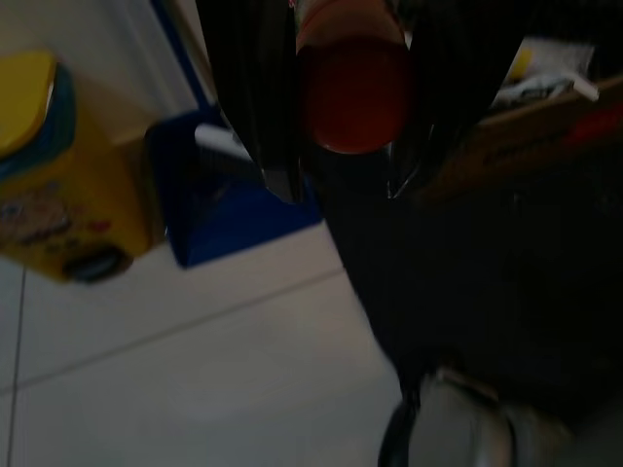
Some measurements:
Tell me whether the yellow container at pixel (53, 165) is closer to the camera than the spot at pixel (353, 130). No
Can you estimate how far the yellow container at pixel (53, 165) is from the spot at pixel (383, 57)? I need it in cm. 46.9 cm
How far are the spot at pixel (274, 163) and the spot at pixel (357, 117) from each other? I need it in cm. 1.9 cm
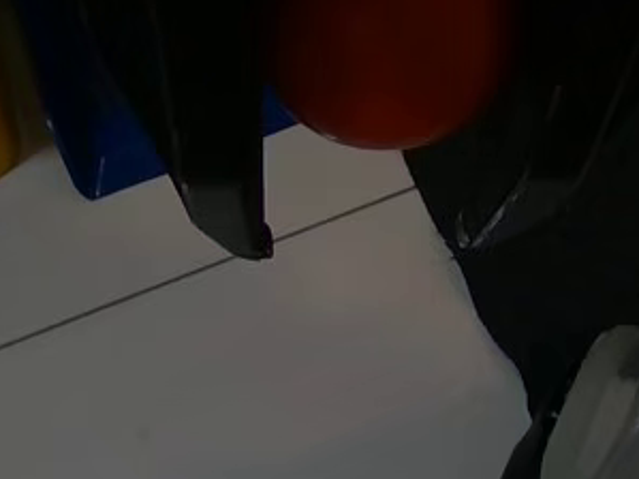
Tell me whether the spot at pixel (26, 430) is closer to the camera than the orange-red cap at pixel (387, 13). No
Can you estimate how far the orange-red cap at pixel (387, 13) is from the spot at pixel (26, 430)? I need it in cm. 64.2 cm
How far are the spot at pixel (92, 129) and the spot at pixel (419, 202) from each other? I need it in cm. 28.6 cm
